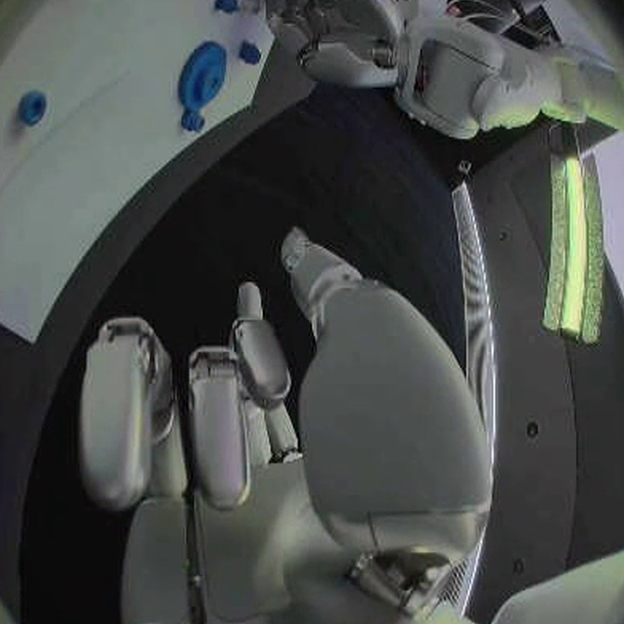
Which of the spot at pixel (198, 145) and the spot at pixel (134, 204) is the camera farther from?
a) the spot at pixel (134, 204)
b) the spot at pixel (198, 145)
b) the spot at pixel (198, 145)

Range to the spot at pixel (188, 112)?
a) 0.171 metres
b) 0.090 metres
a) 0.171 metres

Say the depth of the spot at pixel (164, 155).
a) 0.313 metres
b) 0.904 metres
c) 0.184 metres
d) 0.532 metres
c) 0.184 metres

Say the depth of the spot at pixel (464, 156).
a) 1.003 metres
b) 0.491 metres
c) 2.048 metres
c) 2.048 metres

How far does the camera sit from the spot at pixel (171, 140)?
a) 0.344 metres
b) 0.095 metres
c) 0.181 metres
c) 0.181 metres

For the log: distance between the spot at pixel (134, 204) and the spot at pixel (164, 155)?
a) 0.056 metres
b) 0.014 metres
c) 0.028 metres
a) 0.056 metres

